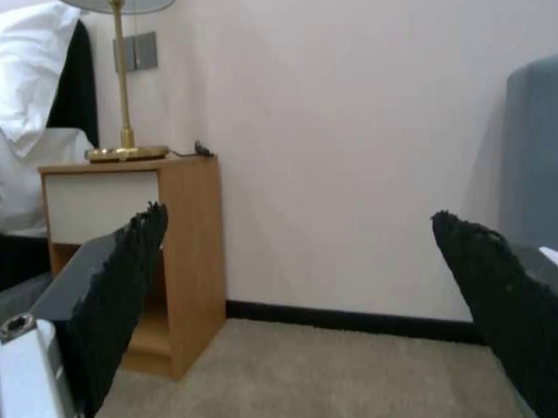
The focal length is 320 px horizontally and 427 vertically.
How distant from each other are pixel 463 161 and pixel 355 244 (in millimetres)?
342

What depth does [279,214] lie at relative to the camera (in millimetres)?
1047

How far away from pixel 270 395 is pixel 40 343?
0.785 metres

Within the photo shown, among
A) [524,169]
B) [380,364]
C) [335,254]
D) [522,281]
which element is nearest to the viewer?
[522,281]

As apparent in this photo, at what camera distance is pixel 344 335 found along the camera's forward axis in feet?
3.264

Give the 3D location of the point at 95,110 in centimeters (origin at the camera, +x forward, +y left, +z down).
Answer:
(118.0, 68.8, -27.6)

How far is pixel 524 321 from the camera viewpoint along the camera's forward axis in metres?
0.080

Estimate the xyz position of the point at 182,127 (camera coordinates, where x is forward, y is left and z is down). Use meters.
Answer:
(1.108, 0.337, -0.213)

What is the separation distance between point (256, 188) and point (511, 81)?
0.719 meters

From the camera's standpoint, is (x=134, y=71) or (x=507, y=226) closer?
(x=507, y=226)

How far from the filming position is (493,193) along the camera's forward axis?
87.1 cm

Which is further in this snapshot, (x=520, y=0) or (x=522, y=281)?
(x=520, y=0)

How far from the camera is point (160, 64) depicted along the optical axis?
3.641 feet

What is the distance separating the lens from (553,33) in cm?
79.7

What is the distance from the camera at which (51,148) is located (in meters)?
0.993

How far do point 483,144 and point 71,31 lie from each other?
52.74 inches

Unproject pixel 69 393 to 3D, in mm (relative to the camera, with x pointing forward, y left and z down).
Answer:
(71, 48, 32)

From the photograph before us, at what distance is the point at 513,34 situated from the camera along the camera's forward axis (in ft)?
2.692

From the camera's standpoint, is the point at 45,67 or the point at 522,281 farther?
the point at 45,67

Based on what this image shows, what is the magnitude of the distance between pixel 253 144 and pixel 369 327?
575mm

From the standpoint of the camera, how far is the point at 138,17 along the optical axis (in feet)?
3.646

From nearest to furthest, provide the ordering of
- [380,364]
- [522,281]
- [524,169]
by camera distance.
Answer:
[522,281]
[524,169]
[380,364]

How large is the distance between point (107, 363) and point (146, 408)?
78.7 centimetres
